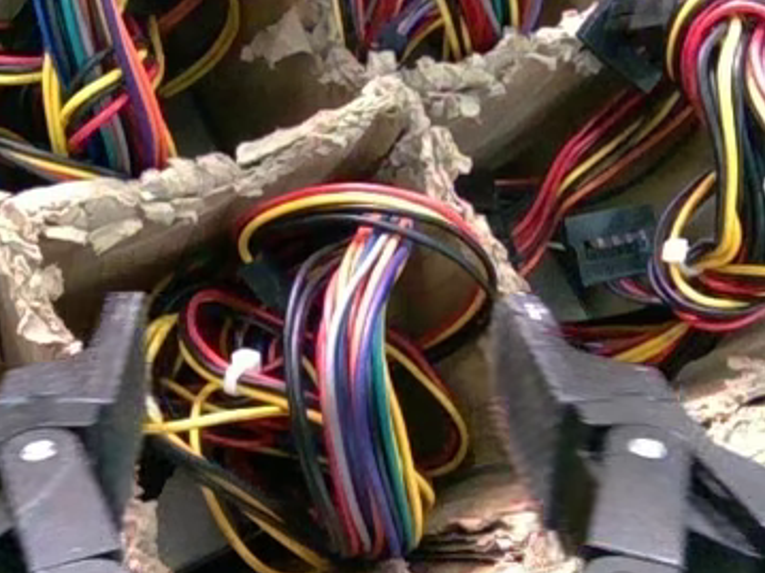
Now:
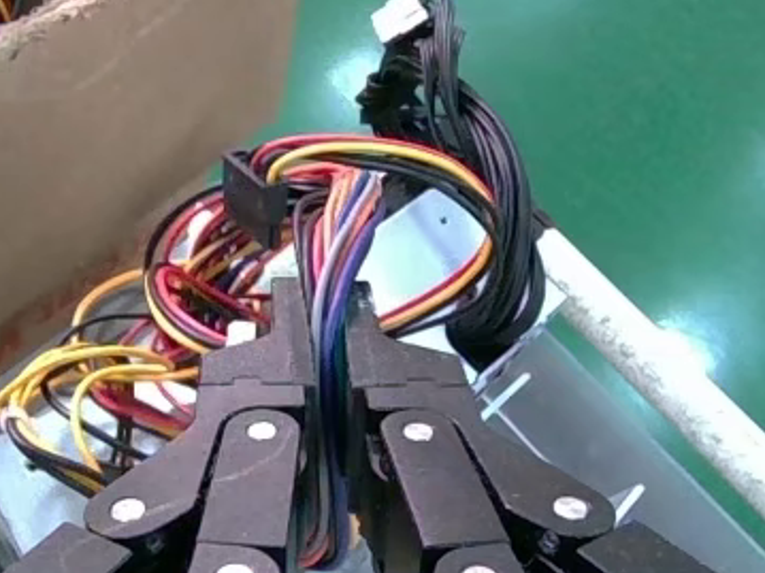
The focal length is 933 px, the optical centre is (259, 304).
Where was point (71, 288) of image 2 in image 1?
hidden
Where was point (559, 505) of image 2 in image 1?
on the gripper
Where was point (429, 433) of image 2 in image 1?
on the gripper
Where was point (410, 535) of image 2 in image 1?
on the gripper
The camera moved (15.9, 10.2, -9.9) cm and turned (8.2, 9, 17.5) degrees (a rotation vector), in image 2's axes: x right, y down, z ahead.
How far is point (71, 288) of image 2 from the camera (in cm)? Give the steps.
Match in image 1: hidden, so can't triangulate
Depth ≈ 40.1 cm
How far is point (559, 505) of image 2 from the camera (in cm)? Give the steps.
Match in image 1: it moves with the camera, so can't triangulate
Depth ≈ 10.2 cm
